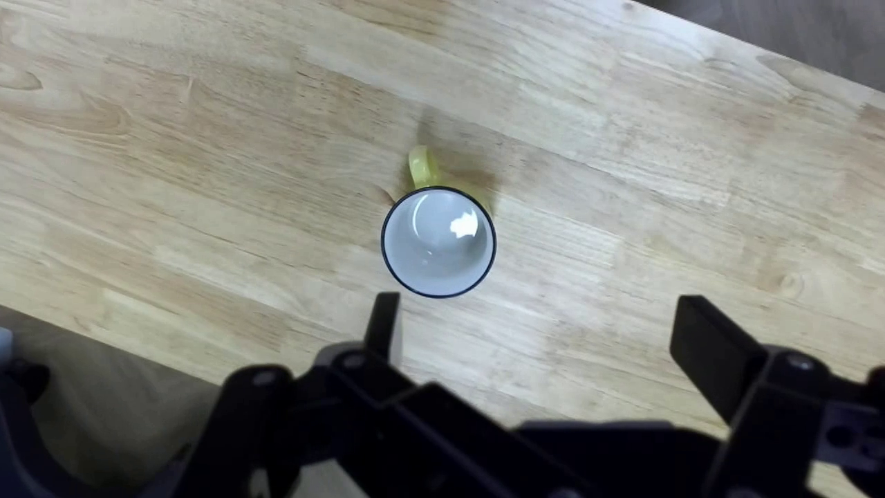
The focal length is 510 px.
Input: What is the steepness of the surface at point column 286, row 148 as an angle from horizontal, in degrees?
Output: 0
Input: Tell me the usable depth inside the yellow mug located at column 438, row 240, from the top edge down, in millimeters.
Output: 77
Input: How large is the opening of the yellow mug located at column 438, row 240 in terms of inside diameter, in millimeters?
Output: 87
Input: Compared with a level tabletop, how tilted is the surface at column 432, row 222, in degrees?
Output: 2
